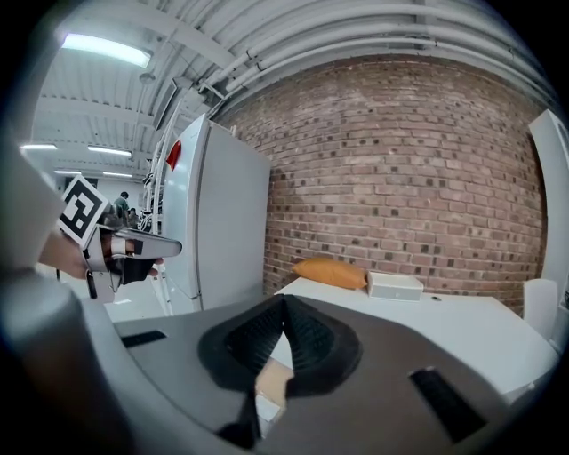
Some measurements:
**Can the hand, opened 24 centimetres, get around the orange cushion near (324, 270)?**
Yes.

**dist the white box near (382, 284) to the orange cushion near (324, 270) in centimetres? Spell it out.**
Twenty-eight centimetres.

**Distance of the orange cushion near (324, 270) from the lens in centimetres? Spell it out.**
Sixty-three centimetres.

